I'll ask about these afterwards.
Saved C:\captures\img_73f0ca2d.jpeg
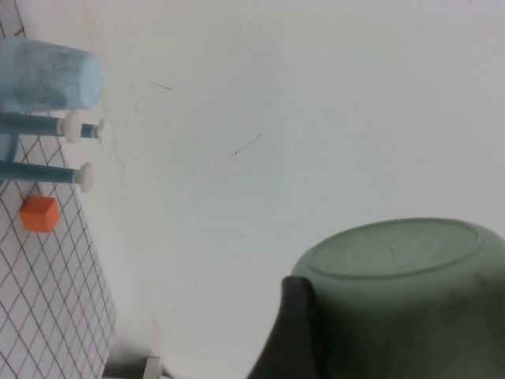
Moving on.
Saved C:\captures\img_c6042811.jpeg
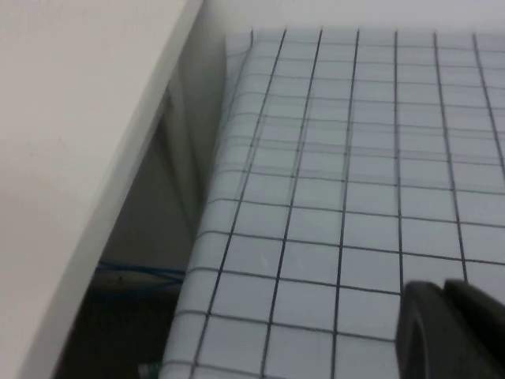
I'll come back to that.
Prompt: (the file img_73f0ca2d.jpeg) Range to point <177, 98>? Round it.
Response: About 68cm

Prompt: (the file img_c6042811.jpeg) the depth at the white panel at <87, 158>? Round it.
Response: About 40cm

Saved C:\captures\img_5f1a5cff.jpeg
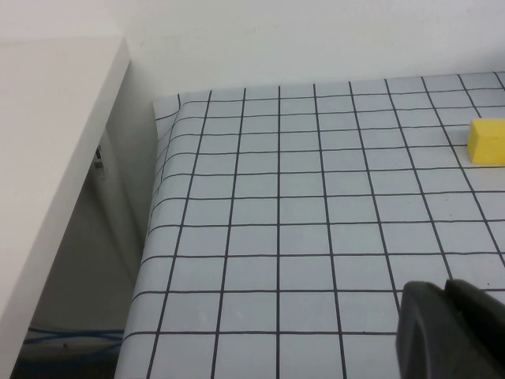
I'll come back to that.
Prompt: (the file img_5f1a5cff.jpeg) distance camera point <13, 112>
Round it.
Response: About 52cm

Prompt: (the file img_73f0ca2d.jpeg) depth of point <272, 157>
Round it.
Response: About 73cm

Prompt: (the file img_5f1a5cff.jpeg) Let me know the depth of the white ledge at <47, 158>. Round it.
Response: About 45cm

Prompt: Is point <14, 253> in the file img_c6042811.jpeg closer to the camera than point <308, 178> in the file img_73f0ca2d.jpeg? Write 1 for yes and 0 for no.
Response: 1

